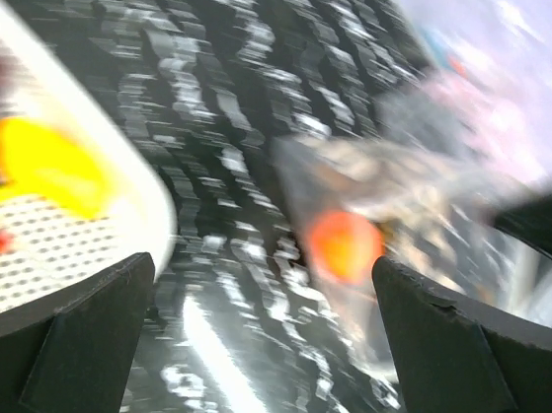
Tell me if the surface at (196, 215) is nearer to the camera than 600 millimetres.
yes

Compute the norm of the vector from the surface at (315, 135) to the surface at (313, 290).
202 millimetres

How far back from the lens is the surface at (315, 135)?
514 millimetres

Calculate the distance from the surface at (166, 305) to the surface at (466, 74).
571 millimetres

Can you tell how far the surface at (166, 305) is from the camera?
401 millimetres

